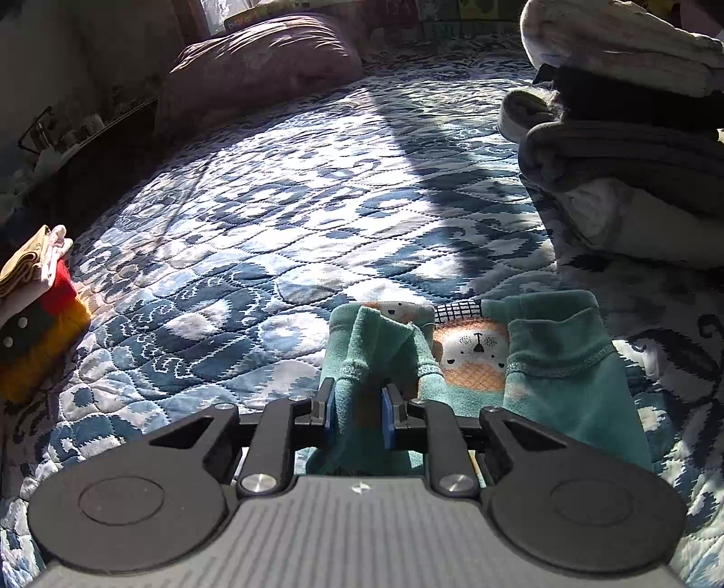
Need the camera-distance difference: point column 521, row 158 minus point column 185, row 498. (Unit: inches) A rough figure will do. Answer in JSON.
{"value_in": 7}

Now determine: point column 397, row 16 or point column 264, row 161, which is farther from the camera? Answer in JSON.
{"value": "point column 397, row 16"}

I'd like the distance from the camera to point column 445, row 119. (Unit: inches) A rough figure will do. Answer in JSON.
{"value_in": 19}

